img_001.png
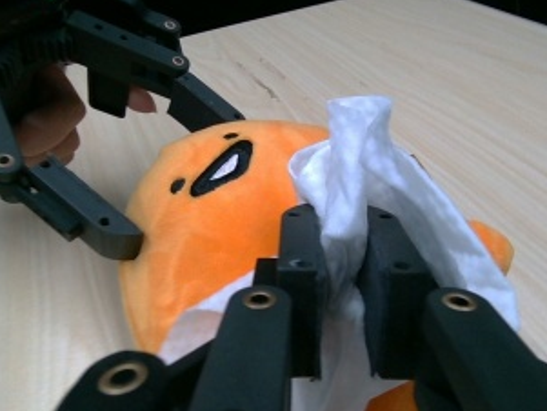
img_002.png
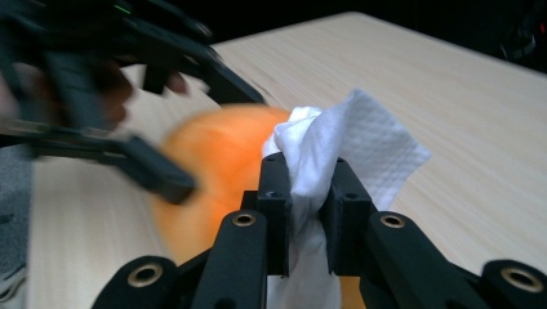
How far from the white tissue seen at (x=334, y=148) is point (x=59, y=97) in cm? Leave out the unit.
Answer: 12.7
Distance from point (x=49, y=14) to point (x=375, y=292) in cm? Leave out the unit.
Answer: 17.4
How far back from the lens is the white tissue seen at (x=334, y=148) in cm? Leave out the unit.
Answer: 8.3
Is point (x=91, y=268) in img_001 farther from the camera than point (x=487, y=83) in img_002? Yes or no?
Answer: No
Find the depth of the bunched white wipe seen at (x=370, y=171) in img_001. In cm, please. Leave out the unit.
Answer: 9.3
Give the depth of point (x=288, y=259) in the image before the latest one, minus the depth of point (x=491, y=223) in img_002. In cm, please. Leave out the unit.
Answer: -13.7
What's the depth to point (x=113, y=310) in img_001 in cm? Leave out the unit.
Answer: 21.2
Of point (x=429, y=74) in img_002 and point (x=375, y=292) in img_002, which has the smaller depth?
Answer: point (x=375, y=292) in img_002
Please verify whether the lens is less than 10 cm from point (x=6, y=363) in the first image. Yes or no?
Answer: No
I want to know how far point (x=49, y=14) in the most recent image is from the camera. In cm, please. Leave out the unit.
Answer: 13.1
